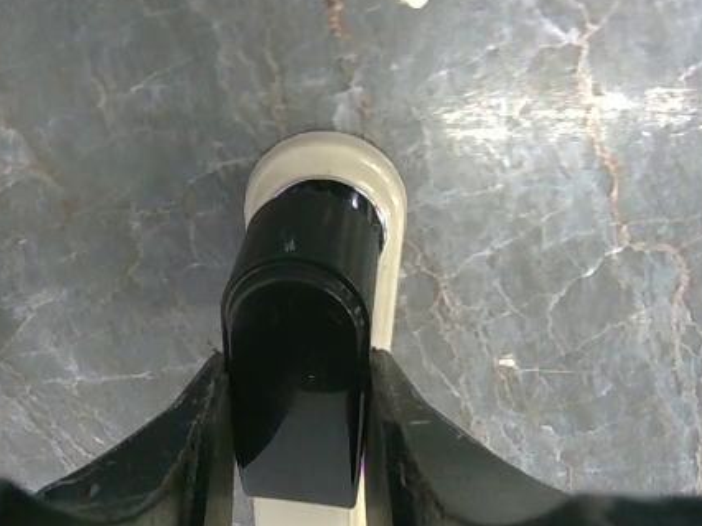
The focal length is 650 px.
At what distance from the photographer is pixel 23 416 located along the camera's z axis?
7.40 inches

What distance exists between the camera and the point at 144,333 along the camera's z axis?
0.566 feet

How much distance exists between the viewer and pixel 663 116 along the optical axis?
0.472 ft

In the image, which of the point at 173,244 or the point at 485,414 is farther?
the point at 485,414

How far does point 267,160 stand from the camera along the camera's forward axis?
14.5 centimetres

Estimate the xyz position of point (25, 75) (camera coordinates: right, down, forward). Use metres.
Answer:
(-0.071, -0.041, 0.137)

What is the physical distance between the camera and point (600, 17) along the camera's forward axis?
13.4 cm

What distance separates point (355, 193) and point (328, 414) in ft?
0.15

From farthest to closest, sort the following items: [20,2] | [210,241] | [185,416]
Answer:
[210,241] > [20,2] > [185,416]

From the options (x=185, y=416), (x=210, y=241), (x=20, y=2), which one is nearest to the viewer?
(x=185, y=416)

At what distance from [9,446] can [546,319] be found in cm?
16.5

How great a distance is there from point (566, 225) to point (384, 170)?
48 millimetres

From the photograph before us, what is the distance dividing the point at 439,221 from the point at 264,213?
0.152 feet

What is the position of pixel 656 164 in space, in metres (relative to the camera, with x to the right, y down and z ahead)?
(0.069, -0.022, 0.149)

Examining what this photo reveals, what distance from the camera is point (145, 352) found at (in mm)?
176

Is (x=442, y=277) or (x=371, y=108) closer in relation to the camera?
(x=371, y=108)

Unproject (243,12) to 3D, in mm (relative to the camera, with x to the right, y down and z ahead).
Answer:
(-22, -51, 132)

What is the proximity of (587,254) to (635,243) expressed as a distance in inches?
0.44

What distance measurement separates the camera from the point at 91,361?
0.18 metres

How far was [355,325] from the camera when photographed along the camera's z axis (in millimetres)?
115

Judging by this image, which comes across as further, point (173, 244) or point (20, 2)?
point (173, 244)

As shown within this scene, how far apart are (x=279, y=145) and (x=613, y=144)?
74 mm

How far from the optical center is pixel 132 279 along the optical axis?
0.16 m
